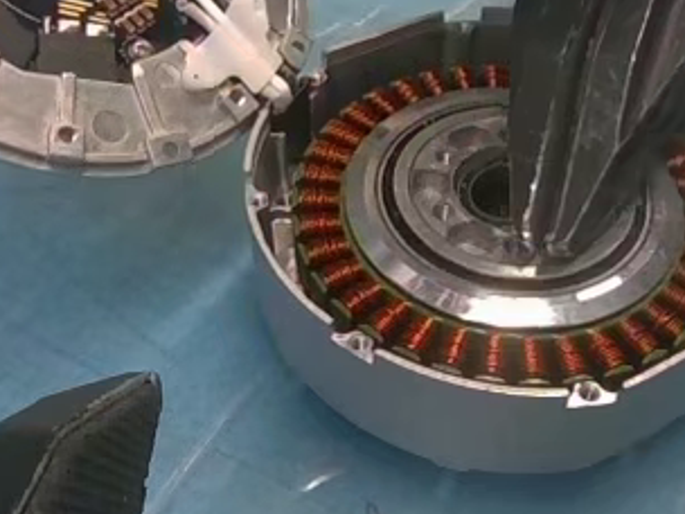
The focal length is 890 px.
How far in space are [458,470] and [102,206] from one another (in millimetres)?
97

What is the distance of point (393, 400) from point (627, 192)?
5.2cm

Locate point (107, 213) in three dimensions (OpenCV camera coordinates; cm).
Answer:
(-5.0, -0.9, 19.0)

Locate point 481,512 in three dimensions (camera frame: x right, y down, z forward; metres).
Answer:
(0.023, 0.042, 0.142)

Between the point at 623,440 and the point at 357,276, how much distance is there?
5.0 centimetres

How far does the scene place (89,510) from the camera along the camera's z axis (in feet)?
0.27

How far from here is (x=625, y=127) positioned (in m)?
0.14

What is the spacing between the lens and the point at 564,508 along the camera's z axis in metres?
0.14

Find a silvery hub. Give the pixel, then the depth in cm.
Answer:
[438, 210], 15.2 cm

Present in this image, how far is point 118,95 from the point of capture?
0.15m

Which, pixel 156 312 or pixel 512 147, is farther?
pixel 156 312

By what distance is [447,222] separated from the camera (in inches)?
5.90

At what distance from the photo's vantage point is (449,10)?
235 millimetres

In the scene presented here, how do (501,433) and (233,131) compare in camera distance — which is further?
(233,131)

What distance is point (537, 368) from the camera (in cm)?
13.3

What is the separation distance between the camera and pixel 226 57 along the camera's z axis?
0.529 feet

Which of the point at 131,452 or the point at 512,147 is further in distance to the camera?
the point at 512,147

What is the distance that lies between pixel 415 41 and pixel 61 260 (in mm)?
84
